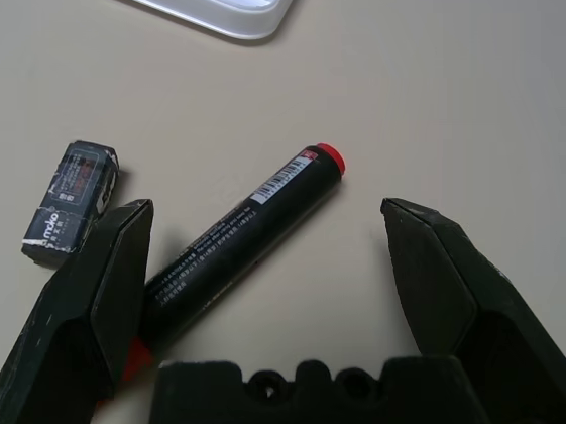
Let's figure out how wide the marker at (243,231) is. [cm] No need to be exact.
2 cm
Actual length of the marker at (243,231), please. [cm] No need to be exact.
9 cm
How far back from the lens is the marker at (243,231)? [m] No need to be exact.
0.13 m
